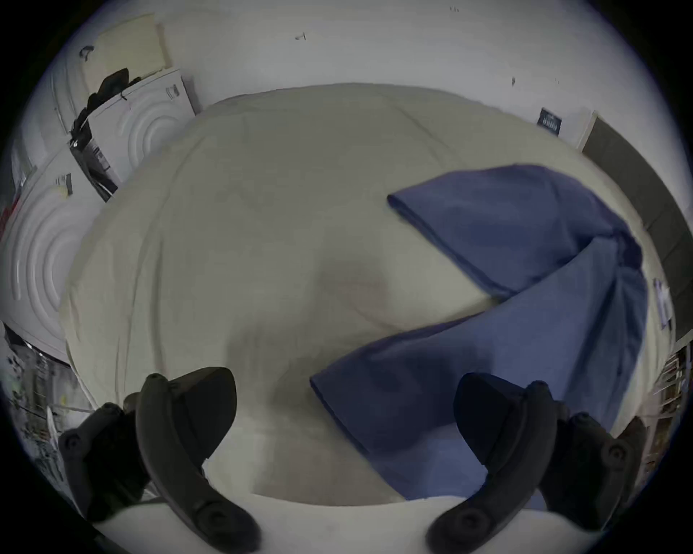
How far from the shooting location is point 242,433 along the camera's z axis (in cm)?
9.3

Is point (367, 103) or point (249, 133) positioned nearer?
point (249, 133)

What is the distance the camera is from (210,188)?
208 millimetres

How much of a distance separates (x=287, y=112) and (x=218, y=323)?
0.441 metres

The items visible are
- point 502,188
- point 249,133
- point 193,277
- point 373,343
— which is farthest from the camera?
point 249,133

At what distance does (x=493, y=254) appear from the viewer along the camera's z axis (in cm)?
14.5

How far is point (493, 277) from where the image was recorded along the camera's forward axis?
13.5 centimetres

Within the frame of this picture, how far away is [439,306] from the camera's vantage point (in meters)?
0.127

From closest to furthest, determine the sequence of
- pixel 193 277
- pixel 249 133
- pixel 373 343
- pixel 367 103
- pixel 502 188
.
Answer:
pixel 373 343 → pixel 193 277 → pixel 502 188 → pixel 249 133 → pixel 367 103

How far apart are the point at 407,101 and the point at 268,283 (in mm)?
537

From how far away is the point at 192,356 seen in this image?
0.379ft

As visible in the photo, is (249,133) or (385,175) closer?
(385,175)

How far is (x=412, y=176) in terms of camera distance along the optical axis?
0.195 meters

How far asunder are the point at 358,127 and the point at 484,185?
20.5 cm

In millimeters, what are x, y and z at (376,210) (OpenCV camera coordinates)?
(25, -59, 171)

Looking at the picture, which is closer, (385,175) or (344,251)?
(344,251)

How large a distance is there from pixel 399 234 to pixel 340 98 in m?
0.470

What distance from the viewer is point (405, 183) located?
0.617ft

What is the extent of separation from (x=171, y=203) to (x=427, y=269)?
1.072 feet

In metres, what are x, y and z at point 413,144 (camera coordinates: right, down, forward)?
(0.091, -0.181, 0.232)

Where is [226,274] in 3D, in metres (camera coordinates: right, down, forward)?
(-0.097, -0.003, 0.146)

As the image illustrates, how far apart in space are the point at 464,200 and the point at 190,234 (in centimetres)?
28.0

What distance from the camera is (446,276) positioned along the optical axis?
13.8cm
